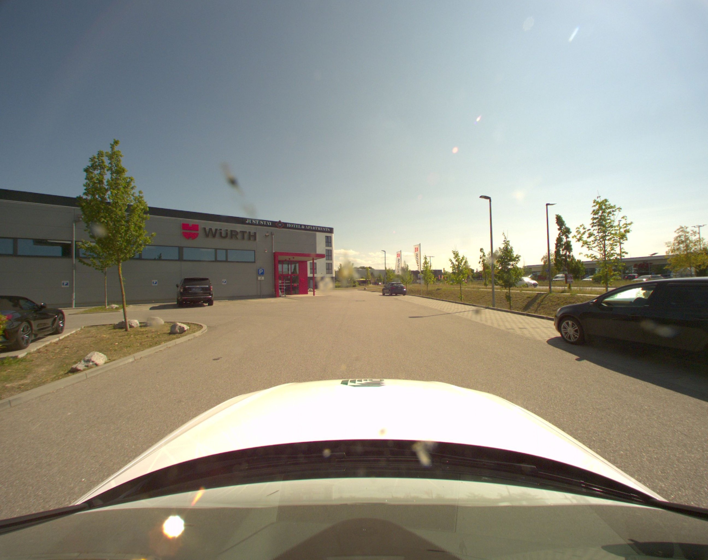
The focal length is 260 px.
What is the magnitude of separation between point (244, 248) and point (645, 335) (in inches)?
1002

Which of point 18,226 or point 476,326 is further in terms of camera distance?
point 18,226

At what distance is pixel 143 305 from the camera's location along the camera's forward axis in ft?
63.6

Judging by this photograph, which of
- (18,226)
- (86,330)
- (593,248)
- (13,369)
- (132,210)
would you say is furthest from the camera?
(18,226)

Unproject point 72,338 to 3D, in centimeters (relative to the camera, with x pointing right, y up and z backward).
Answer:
(-846, -175, -782)

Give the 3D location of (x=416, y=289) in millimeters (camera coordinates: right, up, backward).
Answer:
(9539, -1830, -43608)

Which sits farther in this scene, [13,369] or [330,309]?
[330,309]

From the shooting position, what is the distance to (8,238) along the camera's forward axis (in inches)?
651

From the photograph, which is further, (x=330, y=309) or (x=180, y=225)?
(x=180, y=225)

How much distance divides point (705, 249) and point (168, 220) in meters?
56.4

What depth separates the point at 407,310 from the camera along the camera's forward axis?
13.5 meters

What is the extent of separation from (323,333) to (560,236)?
26250 millimetres

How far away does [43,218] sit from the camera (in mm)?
17339

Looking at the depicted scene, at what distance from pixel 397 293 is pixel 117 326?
900 inches

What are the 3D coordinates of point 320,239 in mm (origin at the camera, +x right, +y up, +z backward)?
(-8990, 8970, -61909)

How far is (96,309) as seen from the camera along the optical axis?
1660 centimetres

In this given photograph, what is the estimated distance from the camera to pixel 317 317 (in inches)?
440

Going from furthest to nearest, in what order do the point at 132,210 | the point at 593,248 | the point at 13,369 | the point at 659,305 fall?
the point at 593,248 → the point at 132,210 → the point at 13,369 → the point at 659,305

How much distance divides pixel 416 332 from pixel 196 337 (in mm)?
6348

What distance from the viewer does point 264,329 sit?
28.4 ft

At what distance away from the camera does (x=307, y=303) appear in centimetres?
1893

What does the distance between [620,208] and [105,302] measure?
30974mm

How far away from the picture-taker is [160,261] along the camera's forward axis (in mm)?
20799
